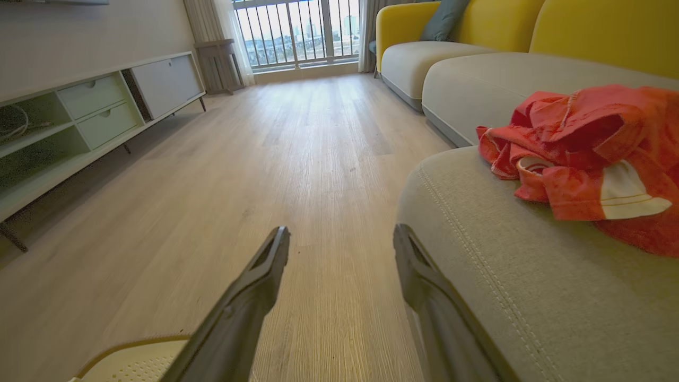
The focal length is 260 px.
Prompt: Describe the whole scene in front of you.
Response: I see a room with a wood-look floor running towards a bright window with railings and curtains. A sofa with a yellow back and pale seats is on the right, with a red garment lying on it. A low, pale cabinet with drawers and open shelves stands along the left wall.

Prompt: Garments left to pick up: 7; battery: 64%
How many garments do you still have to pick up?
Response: 7 garments

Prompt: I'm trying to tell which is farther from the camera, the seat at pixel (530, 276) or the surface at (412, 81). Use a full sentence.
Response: Of the two, the seat at pixel (530, 276) and the surface at (412, 81), the farther is the surface at (412, 81).

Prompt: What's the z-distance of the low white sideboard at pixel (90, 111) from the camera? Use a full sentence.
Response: The depth of the low white sideboard at pixel (90, 111) is 126 cm.

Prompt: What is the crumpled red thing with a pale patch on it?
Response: It is a crumpled red garment.

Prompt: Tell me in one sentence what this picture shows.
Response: It shows a living room seen between two dark gripper fingers, with a sofa and red clothing on the right and a low cabinet on the left.

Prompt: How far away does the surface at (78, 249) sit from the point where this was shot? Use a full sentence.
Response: In this image, the depth of the surface at (78, 249) is roughly 92 cm.

